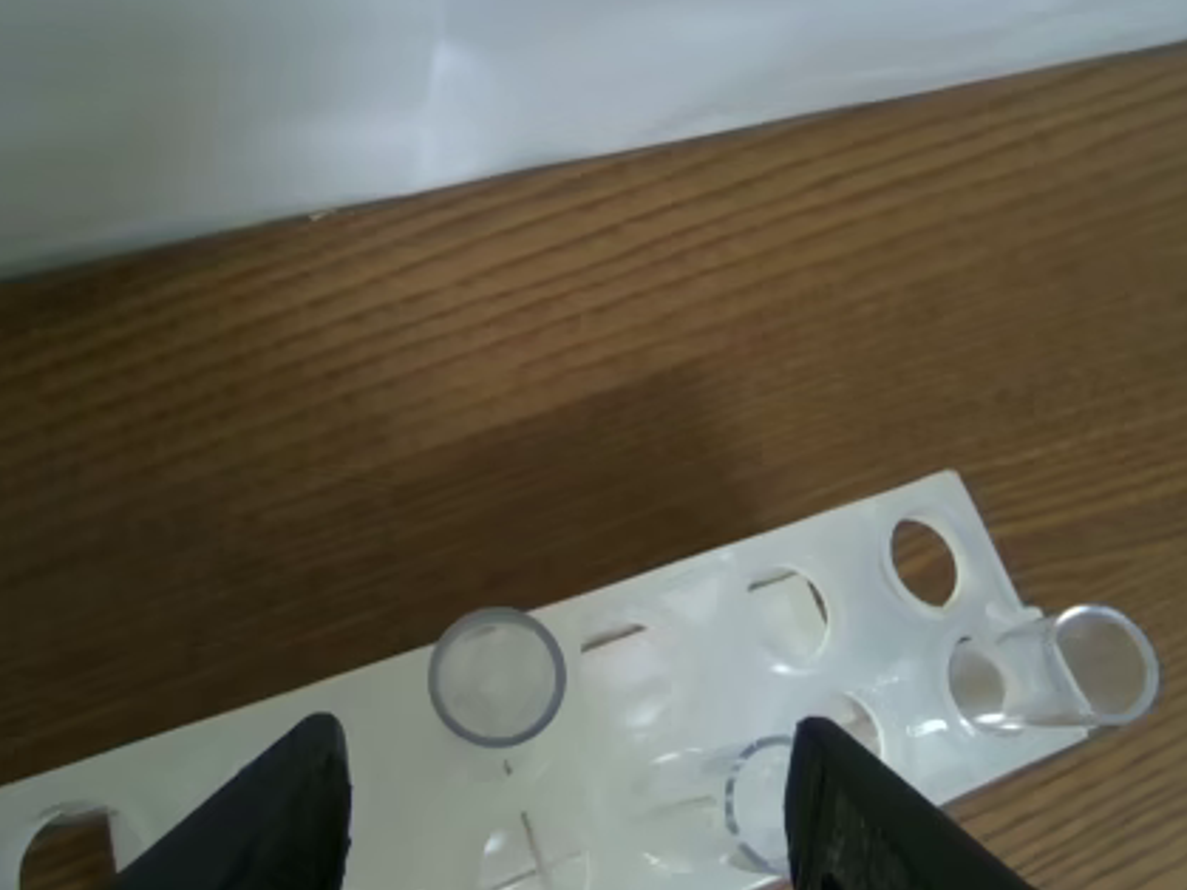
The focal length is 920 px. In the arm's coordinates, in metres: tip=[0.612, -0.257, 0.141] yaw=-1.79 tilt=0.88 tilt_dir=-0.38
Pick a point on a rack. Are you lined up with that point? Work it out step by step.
Rack: pixel (389, 744)
Where the gripper would land if it went straight down: (502, 788)
Offset right in the picture ~ -0.019 m
Offset up in the picture ~ 0.006 m
Picture right, in the arm's axes = (cos(yaw), sin(yaw)) = (cos(-1.79), sin(-1.79)) = (-0.217, -0.976)
Picture up, in the arm's axes = (-sin(yaw), cos(yaw)) = (0.976, -0.217)
Move = offset right * picture right + offset up * picture up = -0.019 * (-0.217, -0.976) + 0.006 * (0.976, -0.217) = (0.010, 0.017) m
Target = tip + move = (0.612, -0.257) + (0.010, 0.017) = (0.622, -0.240) m
Distance to move = sqrt(0.010**2 + 0.017**2) = 0.01972 m
Lined up (within 0.02 m)? 0.01972 < 0.02, so yes
